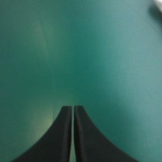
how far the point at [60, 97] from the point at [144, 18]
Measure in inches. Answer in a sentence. The vector from the point at [60, 97] to the point at [144, 18] has a length of 9.8 in.
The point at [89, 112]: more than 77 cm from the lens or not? no
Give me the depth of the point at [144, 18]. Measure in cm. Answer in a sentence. The estimated depth of the point at [144, 18] from the camera is 36.9 cm.
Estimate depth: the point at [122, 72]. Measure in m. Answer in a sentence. In this image, the depth of the point at [122, 72] is roughly 0.364 m.
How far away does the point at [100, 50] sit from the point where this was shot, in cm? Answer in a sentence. From the lens, the point at [100, 50] is about 38.1 cm away.
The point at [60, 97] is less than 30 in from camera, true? yes
